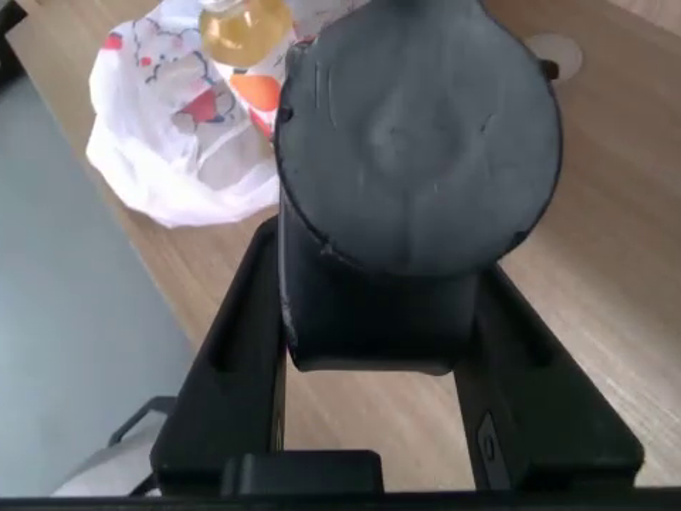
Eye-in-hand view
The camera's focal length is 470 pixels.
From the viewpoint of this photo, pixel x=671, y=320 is 31.8cm away.
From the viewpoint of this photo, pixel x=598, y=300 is 33.3cm away.
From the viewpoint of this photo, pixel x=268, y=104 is 35.4cm away.
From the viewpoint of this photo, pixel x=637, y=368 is 31.1cm away.
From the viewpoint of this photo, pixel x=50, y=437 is 121.1cm away.
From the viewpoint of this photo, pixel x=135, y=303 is 131.7cm away.
